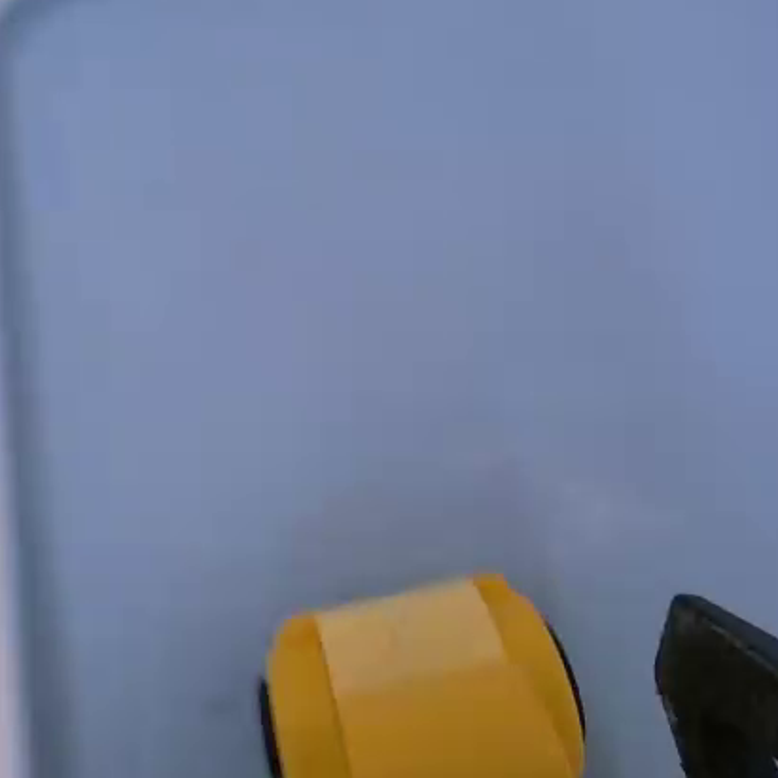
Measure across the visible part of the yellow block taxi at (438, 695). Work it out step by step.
Physical size ≈ 5.5 cm
Edges: (267, 695), (576, 695)
Size in the image = 576 − 267 = 309 px
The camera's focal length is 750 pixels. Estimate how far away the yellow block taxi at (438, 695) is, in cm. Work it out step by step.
Distance = focal length × physical size ÷ size in the image = 750 × 5.5 ÷ 309 = 13.3 cm
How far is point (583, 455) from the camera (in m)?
0.184
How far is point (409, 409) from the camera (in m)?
0.190
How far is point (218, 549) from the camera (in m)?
0.179
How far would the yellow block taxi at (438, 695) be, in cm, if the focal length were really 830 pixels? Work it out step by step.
Distance = focal length × physical size ÷ size in the image = 830 × 5.5 ÷ 309 = 14.8 cm
